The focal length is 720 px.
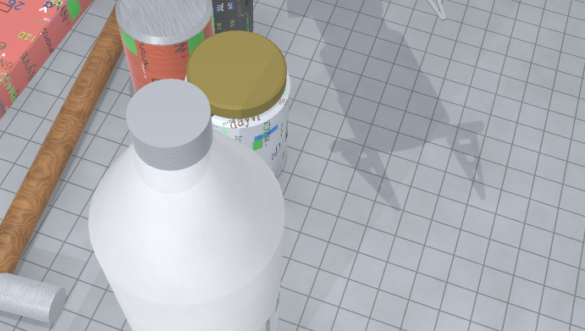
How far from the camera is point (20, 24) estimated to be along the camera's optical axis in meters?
0.638

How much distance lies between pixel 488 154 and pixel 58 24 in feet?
1.316

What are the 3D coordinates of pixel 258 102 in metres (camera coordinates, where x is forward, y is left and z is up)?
(0.496, 0.023, 0.044)

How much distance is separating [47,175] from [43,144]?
0.030m

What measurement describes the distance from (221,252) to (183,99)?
69 mm

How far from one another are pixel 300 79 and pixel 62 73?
0.215 m

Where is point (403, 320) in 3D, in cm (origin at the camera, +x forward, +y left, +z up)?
(54.4, -8.4, -11.7)

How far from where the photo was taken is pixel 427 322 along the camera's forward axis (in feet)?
1.785

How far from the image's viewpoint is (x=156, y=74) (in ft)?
1.862

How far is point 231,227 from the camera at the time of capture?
293 mm

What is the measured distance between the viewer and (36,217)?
1.835ft

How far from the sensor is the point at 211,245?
291 millimetres

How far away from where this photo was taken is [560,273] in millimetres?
569

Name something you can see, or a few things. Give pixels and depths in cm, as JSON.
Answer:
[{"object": "hammer", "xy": [35, 196], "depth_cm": 56.0}, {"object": "can", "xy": [162, 25], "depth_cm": 54.0}, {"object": "jar", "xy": [245, 91], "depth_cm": 50.0}, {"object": "bottle", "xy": [190, 236], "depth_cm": 28.5}]

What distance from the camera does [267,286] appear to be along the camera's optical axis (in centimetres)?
33.8
